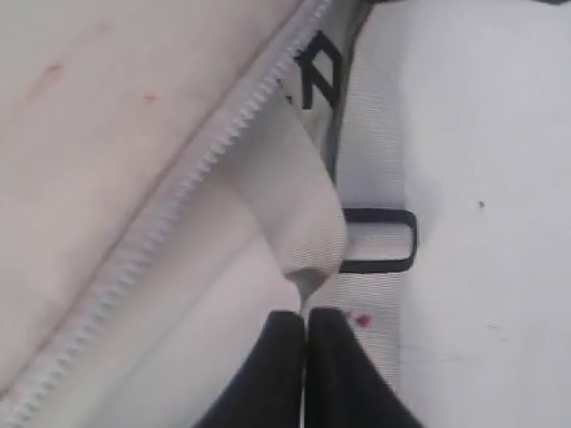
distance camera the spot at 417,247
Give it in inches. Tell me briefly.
Measured from the camera, the spot at 417,247 is 12.7 in away.
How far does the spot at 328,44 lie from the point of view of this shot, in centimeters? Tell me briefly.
The spot at 328,44 sits 30.0 cm from the camera.
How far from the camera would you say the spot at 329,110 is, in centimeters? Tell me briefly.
The range from the camera to the spot at 329,110 is 30.5 cm.
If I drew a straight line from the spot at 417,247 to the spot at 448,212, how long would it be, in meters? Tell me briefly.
The straight-line distance between the spot at 417,247 and the spot at 448,212 is 0.028 m.
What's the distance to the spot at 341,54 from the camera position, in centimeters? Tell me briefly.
Along the camera's viewing axis, the spot at 341,54 is 30.4 cm out.
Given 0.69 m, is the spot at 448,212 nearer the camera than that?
Yes.
